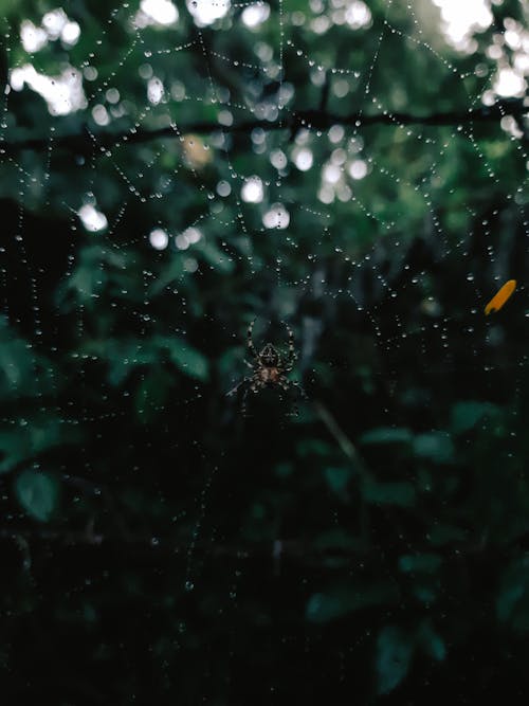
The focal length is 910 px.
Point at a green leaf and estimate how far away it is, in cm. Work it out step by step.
Position in the image: (348, 600)
Edge pixels: (306, 611), (396, 589)
Apparent size = sqrt((396 - 306)^2 + (611 - 589)^2) = 93 px
Actual size ≈ 6.5 cm
Distance = focal length * actual size / apparent size = 910 * 6.5 / 93 = 63.6 cm
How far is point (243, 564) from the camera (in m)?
0.699
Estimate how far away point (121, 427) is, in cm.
70.2
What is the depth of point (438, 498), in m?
0.672
